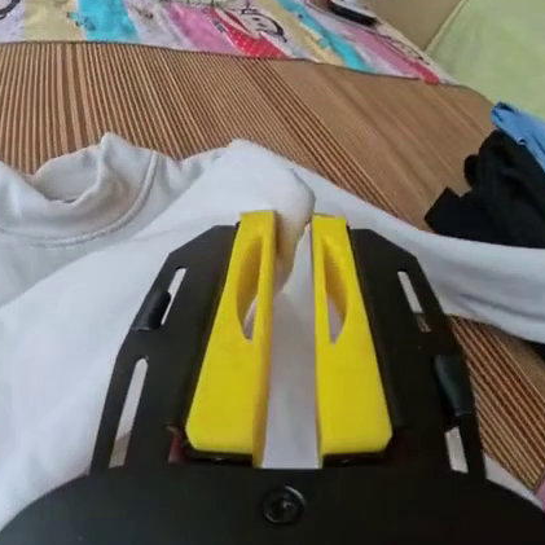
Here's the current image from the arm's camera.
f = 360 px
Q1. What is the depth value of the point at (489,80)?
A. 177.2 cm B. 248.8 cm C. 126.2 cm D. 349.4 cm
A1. A. 177.2 cm

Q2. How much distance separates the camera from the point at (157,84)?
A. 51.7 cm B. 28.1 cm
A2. A. 51.7 cm

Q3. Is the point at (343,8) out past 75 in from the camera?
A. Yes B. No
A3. B. No

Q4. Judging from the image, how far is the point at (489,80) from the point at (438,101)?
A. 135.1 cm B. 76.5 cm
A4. A. 135.1 cm

